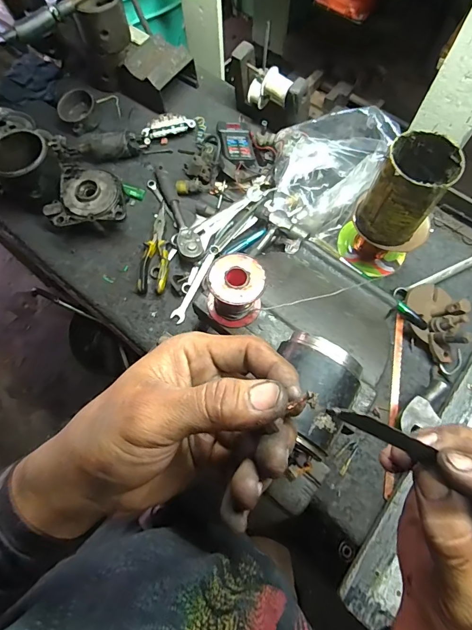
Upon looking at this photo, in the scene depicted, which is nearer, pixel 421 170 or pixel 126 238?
pixel 421 170

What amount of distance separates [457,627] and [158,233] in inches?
26.09

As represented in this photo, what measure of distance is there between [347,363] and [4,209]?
780 mm

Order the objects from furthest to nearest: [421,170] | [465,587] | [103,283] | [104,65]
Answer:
1. [104,65]
2. [103,283]
3. [421,170]
4. [465,587]

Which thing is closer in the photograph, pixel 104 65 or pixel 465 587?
pixel 465 587

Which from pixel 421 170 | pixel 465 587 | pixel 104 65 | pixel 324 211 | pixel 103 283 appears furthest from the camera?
pixel 104 65

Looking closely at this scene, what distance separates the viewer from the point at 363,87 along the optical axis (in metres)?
1.274

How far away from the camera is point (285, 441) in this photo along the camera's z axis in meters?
0.179

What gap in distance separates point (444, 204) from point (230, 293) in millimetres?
596

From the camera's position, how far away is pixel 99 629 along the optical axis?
26.7 cm

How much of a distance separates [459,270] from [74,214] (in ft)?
2.371

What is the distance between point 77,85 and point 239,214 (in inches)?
21.32

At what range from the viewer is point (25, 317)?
1.629 m

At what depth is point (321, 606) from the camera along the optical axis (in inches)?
40.03

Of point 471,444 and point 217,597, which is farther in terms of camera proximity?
point 217,597

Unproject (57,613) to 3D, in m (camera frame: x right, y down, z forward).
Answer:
(-0.127, 0.211, 0.288)

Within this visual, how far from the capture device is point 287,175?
0.701 meters

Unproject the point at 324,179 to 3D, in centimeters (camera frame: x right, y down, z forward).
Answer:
(18.3, -28.3, 75.8)

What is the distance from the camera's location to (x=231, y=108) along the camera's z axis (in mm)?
845

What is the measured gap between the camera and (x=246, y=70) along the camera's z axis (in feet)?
2.376

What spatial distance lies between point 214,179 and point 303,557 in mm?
1023

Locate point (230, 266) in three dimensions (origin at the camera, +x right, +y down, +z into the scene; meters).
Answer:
(-0.005, -0.045, 0.343)

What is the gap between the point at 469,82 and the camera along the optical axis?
635 mm
